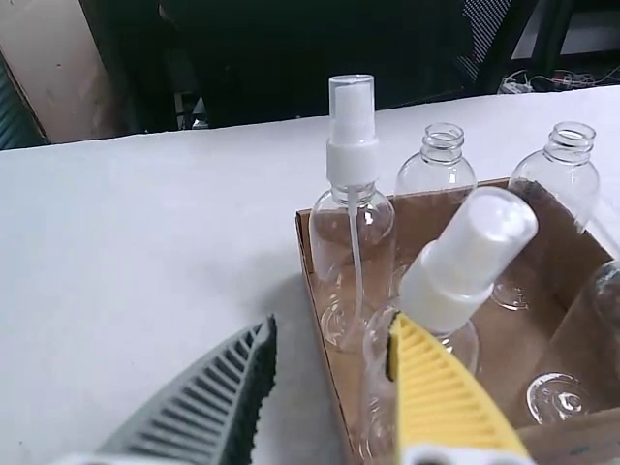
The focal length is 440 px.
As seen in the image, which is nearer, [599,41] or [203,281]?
[203,281]

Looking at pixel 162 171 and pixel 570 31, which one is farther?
pixel 570 31

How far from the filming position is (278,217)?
363mm

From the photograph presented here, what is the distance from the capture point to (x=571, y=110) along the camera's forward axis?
46.8cm

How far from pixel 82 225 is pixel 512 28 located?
0.60 meters

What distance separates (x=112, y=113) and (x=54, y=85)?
285 millimetres

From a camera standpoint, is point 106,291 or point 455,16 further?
point 455,16

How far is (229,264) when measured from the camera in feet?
1.06

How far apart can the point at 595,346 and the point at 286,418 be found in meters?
0.15

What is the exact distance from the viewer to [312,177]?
40.4 cm

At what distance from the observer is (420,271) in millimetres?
135

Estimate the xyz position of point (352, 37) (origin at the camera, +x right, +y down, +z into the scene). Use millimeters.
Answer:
(52, -255, 568)

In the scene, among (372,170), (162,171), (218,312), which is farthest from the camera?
(162,171)

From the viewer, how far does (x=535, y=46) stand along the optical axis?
2253 millimetres

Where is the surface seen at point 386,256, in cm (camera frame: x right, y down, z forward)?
(3.7, 1.1, 21.8)

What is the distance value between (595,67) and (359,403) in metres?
2.68

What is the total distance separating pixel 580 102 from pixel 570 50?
2.17 metres

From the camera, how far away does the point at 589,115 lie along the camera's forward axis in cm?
45.8

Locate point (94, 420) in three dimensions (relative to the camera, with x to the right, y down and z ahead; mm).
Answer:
(-119, 103, 240)

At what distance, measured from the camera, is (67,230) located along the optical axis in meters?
0.37

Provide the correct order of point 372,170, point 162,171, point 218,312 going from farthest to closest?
1. point 162,171
2. point 218,312
3. point 372,170

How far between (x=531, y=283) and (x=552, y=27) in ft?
7.69

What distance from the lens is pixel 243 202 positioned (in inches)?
14.99
